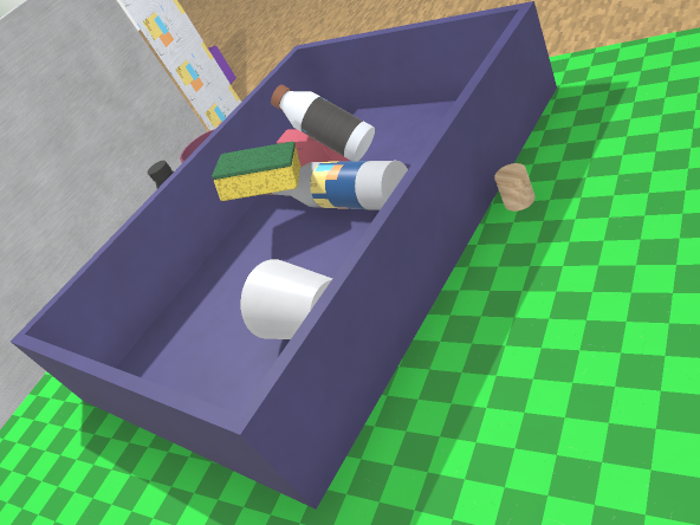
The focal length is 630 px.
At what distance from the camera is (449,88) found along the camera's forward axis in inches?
34.90

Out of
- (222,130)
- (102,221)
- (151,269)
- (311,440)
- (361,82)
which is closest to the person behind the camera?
(311,440)

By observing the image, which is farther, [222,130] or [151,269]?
[222,130]

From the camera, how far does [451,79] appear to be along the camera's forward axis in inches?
34.43

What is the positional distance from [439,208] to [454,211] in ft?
0.097

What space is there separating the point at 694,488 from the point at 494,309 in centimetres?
23.0

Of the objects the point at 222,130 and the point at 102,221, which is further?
the point at 102,221

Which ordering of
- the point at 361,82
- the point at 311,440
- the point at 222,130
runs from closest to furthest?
the point at 311,440, the point at 222,130, the point at 361,82

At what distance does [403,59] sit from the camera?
2.924ft

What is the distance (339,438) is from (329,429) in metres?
0.018

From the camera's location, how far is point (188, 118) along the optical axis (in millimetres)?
1265

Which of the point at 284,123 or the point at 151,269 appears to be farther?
the point at 284,123

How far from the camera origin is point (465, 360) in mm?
565

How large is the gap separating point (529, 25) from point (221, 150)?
1.438ft

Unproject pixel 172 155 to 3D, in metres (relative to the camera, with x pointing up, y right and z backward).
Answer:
(0.208, -0.347, -1.230)

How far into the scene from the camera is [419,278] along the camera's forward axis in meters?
0.609

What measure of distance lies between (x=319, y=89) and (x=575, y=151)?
469mm

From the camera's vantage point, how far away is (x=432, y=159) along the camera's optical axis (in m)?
0.608

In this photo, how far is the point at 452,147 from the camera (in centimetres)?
63.4

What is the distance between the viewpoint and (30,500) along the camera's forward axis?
69.1 cm

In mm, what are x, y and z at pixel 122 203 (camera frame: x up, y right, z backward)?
(105, -410, -1137)

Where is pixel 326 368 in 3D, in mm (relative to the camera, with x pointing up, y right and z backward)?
(-87, -19, -518)

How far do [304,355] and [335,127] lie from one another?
1.282ft
